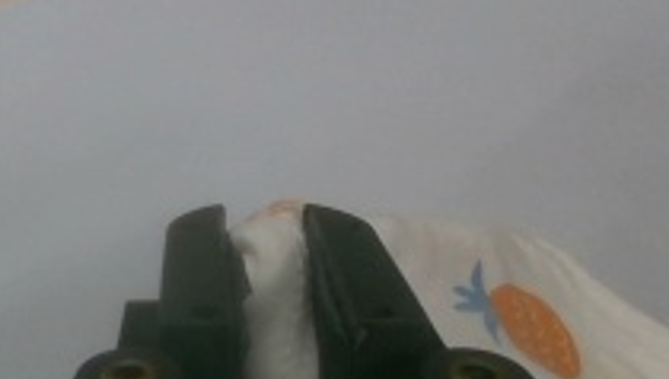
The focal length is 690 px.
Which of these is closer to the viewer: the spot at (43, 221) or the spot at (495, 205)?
The spot at (43, 221).

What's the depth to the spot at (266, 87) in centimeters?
~25.6 centimeters.

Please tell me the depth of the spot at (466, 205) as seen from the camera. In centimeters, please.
~23.9 centimeters.

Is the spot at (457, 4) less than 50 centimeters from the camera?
Yes.

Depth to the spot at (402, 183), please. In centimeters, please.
~23.9 centimeters.

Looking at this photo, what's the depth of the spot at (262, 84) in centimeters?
~25.8 centimeters.

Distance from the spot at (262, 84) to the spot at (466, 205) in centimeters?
~8.4 centimeters.

